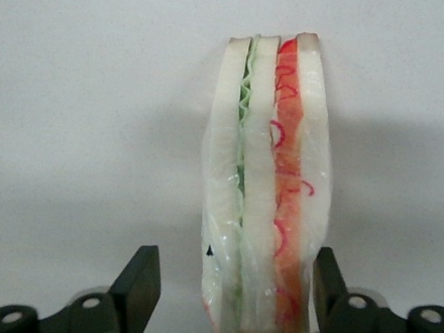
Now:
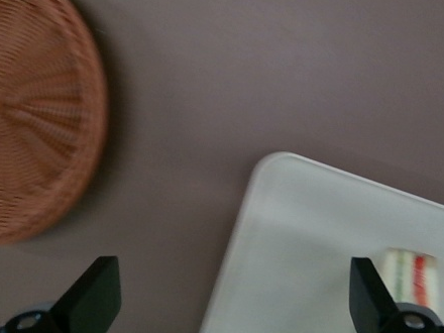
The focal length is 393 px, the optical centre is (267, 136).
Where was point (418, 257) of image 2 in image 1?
[285, 43]
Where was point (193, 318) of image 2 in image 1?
out of view
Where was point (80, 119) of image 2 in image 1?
out of view
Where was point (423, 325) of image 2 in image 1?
on the gripper
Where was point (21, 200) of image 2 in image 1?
out of view
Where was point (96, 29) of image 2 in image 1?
out of view
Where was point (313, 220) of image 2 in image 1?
[71, 17]
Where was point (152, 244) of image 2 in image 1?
out of view
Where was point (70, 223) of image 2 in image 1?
out of view
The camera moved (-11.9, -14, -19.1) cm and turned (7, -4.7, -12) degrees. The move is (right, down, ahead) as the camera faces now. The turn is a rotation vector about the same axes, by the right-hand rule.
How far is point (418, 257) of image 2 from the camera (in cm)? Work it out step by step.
In image 1: (285, 43)
Lens distortion: small
With the camera's turn undone = (285, 43) rotated by (-7, 4.7, 12) degrees = (330, 101)
Disparity in y = 101 - 257 = -156 px
Pixels from centre = 101 - 136 = -35 px
Depth = (focal length · move down - pixels from centre · move ahead) / disparity = (393 · (-14) - (-35) · (-19.1)) / (-156) = (-5502 - 668.5) / (-156) = -6170.5 / (-156) = 39.6 cm
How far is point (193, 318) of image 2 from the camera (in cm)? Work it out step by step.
In image 1: out of view, so can't triangulate
Depth ≈ 43.1 cm
